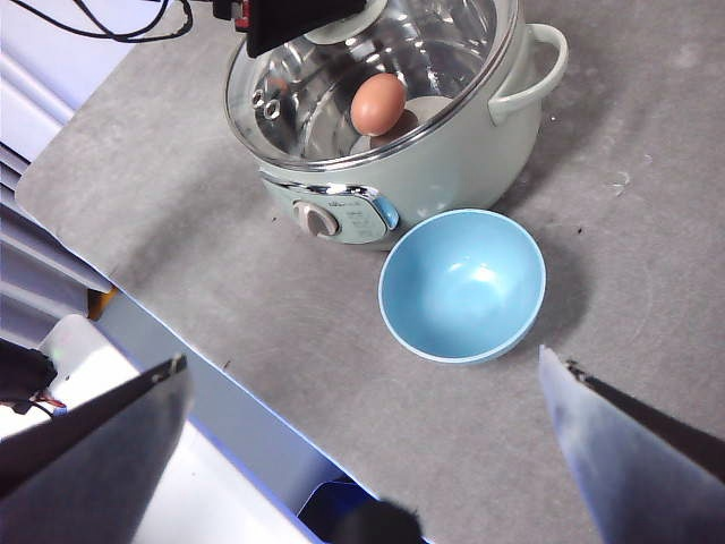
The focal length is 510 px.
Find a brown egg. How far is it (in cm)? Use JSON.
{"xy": [378, 103], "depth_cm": 43.0}
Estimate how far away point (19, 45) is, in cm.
123.3
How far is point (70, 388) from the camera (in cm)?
54.7
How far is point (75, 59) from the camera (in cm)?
133.2
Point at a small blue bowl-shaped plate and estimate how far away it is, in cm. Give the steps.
Pixel: (462, 283)
Edge pixels: (378, 286), (545, 286)
Apparent size = 545 - 378 = 167 px
Physical size ≈ 12.2 cm
Distance from the camera = focal length · physical size / apparent size = 510 · 12.2 / 167 = 37.3 cm
